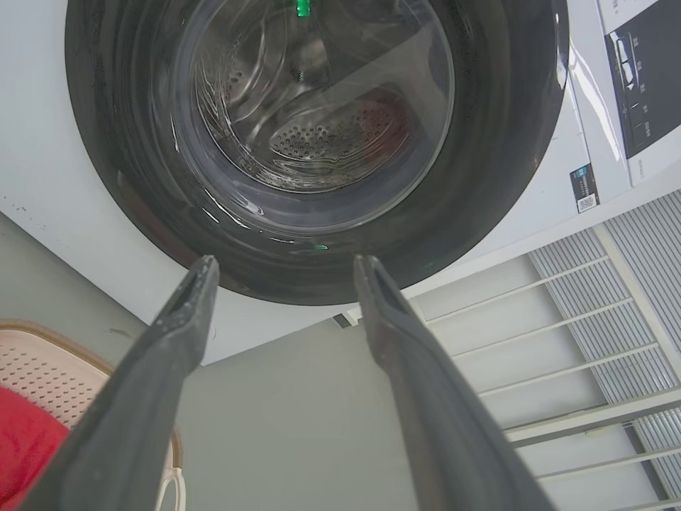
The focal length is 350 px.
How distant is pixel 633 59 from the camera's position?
402 millimetres

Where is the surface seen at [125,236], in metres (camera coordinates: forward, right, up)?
(0.484, -0.325, 0.028)

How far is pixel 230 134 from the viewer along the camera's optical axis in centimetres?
44.2

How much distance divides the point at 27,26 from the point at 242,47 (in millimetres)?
234

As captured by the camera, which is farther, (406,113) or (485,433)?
(406,113)

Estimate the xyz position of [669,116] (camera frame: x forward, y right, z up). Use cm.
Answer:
(44.2, 39.6, 16.7)

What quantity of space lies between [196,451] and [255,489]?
0.578 feet

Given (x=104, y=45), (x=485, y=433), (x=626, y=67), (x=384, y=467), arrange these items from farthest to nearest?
(x=384, y=467), (x=626, y=67), (x=104, y=45), (x=485, y=433)

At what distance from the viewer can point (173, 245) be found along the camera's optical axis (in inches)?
17.30

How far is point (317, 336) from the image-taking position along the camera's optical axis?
1.278 metres

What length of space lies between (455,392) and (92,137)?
1.445 feet

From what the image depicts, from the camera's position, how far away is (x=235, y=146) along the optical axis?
1.477 ft

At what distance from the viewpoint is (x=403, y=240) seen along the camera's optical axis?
459mm

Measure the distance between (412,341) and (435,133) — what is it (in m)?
0.368

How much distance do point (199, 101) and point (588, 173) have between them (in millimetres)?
492

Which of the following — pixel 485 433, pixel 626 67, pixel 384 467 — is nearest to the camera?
pixel 485 433

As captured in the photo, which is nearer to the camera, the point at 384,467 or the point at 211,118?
the point at 211,118

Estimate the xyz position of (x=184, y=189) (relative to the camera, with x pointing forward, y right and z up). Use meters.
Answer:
(0.410, -0.194, 0.083)

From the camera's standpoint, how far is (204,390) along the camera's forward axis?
0.705 metres

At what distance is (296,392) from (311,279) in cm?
63.3

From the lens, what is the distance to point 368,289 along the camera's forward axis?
0.095 m

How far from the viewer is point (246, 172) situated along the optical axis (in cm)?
46.6

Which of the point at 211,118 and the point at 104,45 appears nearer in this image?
the point at 104,45
